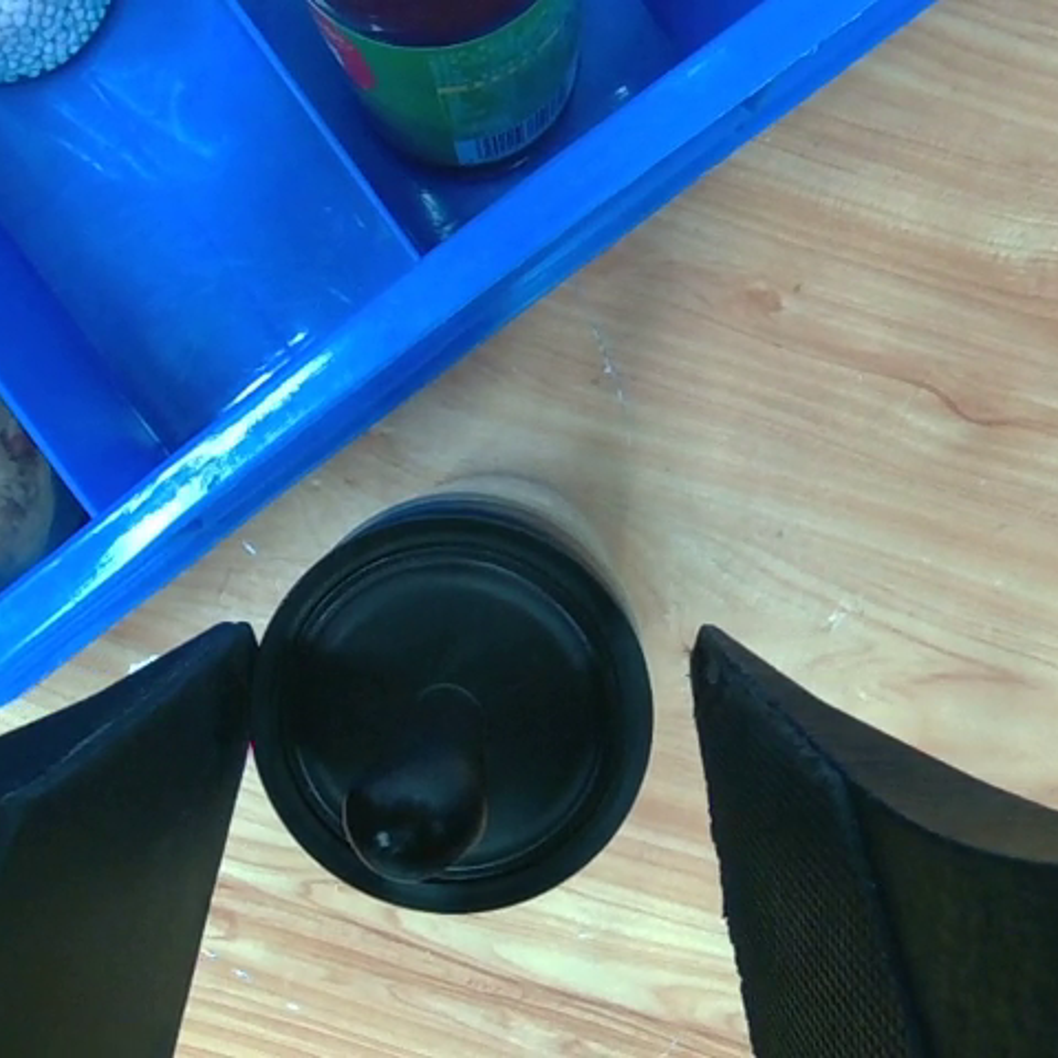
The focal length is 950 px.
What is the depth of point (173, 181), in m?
0.241
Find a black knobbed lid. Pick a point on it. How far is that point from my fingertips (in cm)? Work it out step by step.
Where the fingertips would meet: pixel (464, 648), depth ≈ 14.9 cm
Black knobbed lid: pixel (455, 704), depth ≈ 12.9 cm
Forward = object depth - fingertip depth = 12.9 - 14.9 = -2.0 cm
Right of the fingertips ≈ -0.1 cm
Down from the fingertips ≈ 0.5 cm
Straight-line distance = √(forward² + right² + down²) = √((-2.0)² + (-0.1)² + 0.5²) = 2.1 cm
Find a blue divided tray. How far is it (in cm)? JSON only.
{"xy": [203, 276], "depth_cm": 24.2}
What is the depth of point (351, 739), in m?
0.138
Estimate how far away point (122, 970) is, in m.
0.101
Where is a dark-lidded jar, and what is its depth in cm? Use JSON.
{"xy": [455, 65], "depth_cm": 16.0}
